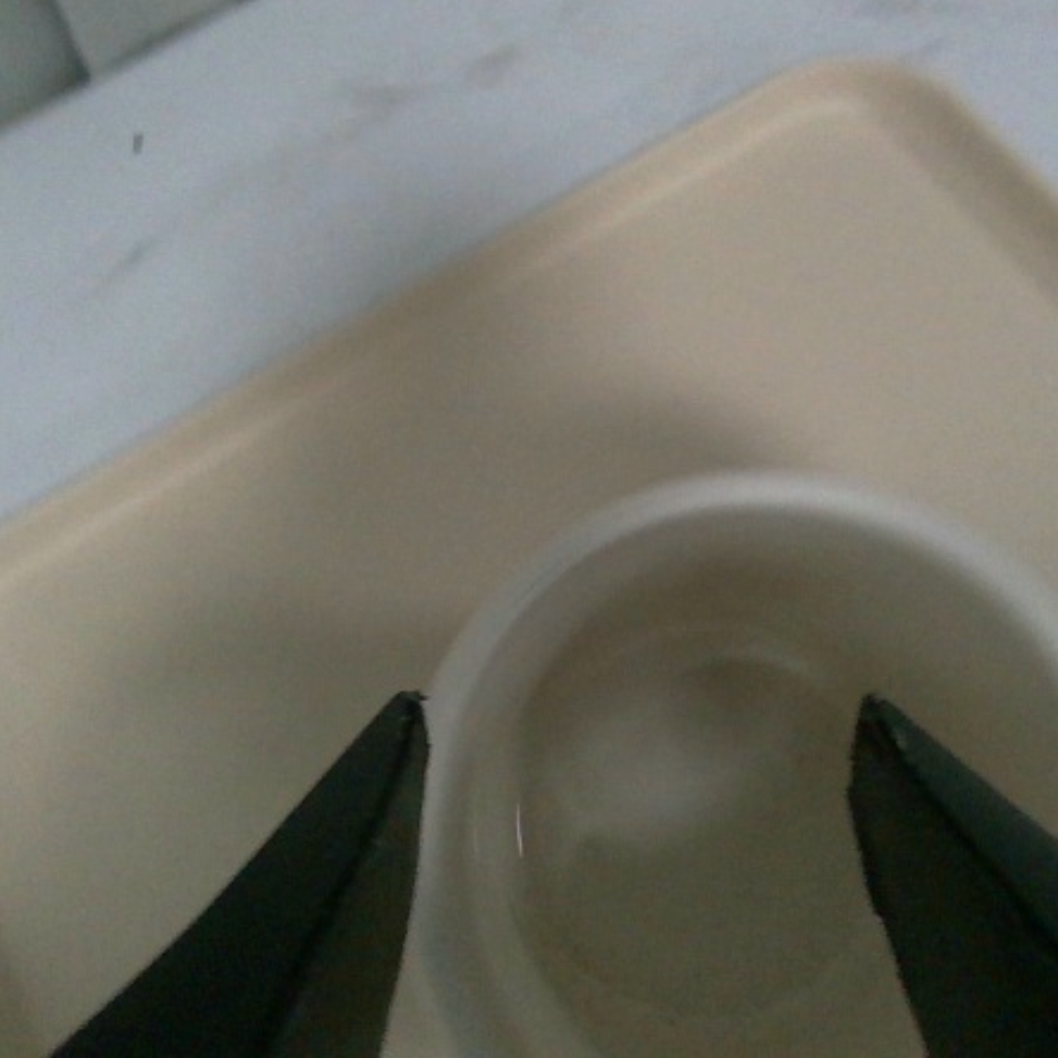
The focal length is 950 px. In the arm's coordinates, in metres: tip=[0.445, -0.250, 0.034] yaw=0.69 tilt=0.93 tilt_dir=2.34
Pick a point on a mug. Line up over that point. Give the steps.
Mug: at (727, 847)
Going straight down, the gripper lands at: (615, 799)
Error right in the image ≈ 0.023 m
Error up in the image ≈ -0.008 m
Image right, in the arm's axes = (cos(yaw), sin(yaw)) = (cos(0.69), sin(0.69)) = (0.771, 0.637)
Image up, in the arm's axes = (-sin(yaw), cos(yaw)) = (-0.637, 0.771)
Move = error right × image right + error up × image up = 0.023 × (0.771, 0.637) + (-0.008) × (-0.637, 0.771) = (0.023, 0.008) m
Target = tip + move = (0.445, -0.250) + (0.023, 0.008) = (0.468, -0.242) m
Distance to move = √(0.023² + 0.008²) = 0.024 m
Lined up already (within 0.02 m)? 0.024 ≥ 0.02, so no
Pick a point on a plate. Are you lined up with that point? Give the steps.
Plate: at (222, 537)
Going straight down, the gripper lands at: (615, 799)
Error right in the image ≈ -0.092 m
Error up in the image ≈ 0.060 m
Image right, in the arm's axes = (cos(yaw), sin(yaw)) = (cos(0.69), sin(0.69)) = (0.771, 0.637)
Image up, in the arm's axes = (-sin(yaw), cos(yaw)) = (-0.637, 0.771)
Move = error right × image right + error up × image up = -0.092 × (0.771, 0.637) + 0.060 × (-0.637, 0.771) = (-0.109, -0.012) m
Target = tip + move = (0.445, -0.250) + (-0.109, -0.012) = (0.336, -0.262) m
Distance to move = √((-0.109)² + (-0.012)²) = 0.110 m
Lined up (within 0.02 m)? 0.110 ≥ 0.02, so no
